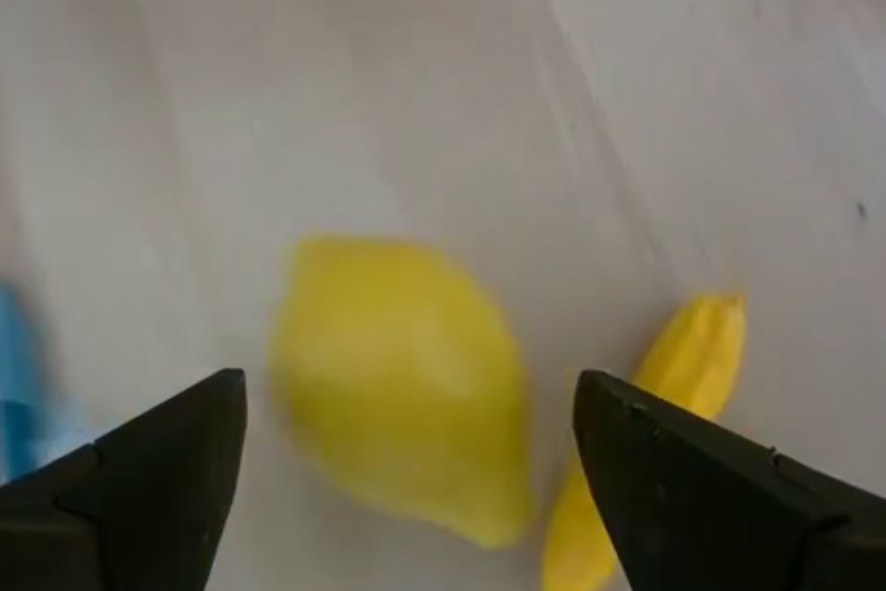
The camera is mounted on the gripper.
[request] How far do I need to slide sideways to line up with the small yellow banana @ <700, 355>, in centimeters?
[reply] 4.9 centimeters right
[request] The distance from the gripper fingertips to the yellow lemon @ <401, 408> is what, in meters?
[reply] About 0.012 meters
